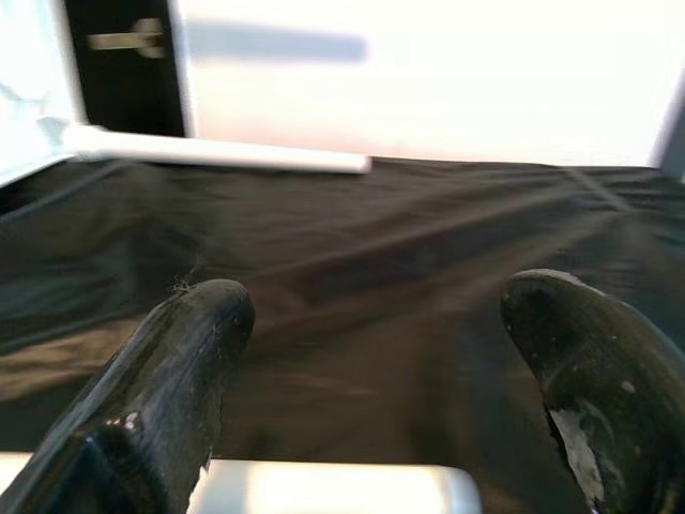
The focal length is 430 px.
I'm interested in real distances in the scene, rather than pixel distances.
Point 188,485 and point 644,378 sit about 7.2 centimetres from each other.
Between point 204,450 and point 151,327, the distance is 2.4 centimetres.
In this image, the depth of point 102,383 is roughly 6.1 centimetres.
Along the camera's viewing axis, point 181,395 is 6.6 centimetres out.
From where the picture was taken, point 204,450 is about 7.5 centimetres away.
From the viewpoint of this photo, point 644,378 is 6.1 centimetres away.
